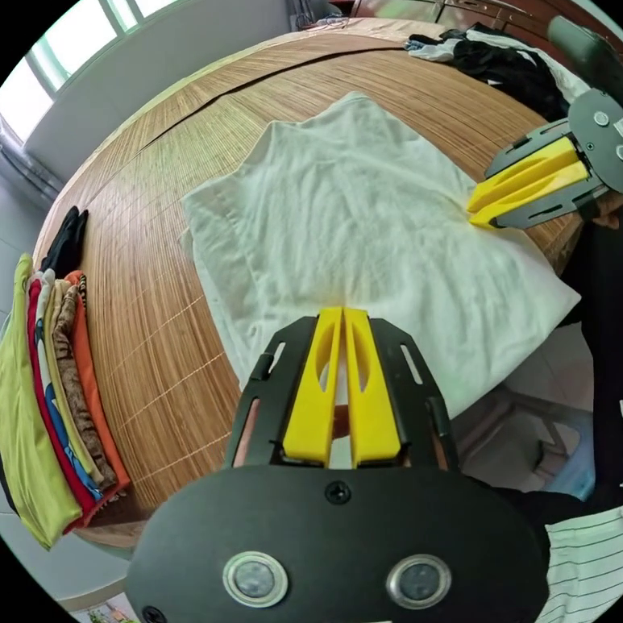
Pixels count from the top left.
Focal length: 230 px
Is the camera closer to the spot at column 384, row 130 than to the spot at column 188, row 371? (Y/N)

N

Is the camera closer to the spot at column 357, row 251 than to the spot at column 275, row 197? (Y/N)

Y

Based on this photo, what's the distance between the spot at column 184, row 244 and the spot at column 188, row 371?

approx. 27.0cm

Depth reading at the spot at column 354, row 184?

approx. 42.7cm

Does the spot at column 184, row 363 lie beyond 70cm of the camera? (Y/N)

N

